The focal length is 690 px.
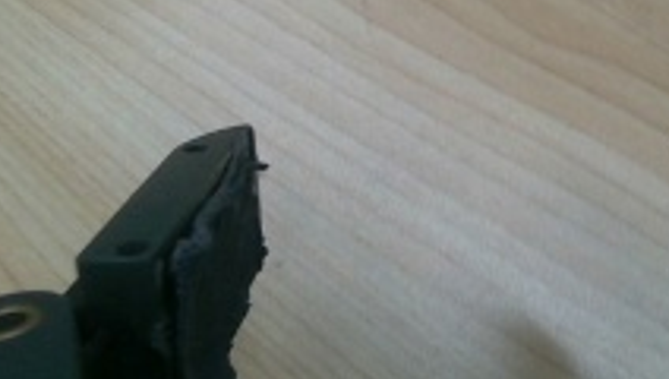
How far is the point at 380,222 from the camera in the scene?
136 millimetres

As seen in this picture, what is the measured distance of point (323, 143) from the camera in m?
0.143

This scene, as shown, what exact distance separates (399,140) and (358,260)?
2.8 centimetres

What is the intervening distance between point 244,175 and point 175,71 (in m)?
0.067

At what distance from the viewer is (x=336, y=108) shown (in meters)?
0.146

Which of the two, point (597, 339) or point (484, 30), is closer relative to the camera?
point (597, 339)

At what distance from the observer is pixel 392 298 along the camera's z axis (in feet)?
0.425

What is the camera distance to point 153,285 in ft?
0.220

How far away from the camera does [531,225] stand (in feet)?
0.449

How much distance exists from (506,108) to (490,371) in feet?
0.185

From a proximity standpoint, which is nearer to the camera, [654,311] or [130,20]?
[654,311]

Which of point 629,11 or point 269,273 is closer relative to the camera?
point 269,273

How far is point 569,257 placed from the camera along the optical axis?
0.134 m

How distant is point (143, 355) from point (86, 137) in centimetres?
8.2

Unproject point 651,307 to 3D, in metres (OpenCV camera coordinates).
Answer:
(0.062, 0.023, 0.130)

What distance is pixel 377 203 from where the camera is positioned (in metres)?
0.138

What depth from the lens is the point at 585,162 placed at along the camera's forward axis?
14.4 cm

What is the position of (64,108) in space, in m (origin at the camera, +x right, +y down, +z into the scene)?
(-0.053, -0.017, 0.143)

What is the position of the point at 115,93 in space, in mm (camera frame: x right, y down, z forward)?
(-44, -20, 146)

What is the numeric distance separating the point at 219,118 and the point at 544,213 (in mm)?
69

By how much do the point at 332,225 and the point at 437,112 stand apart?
3.5cm
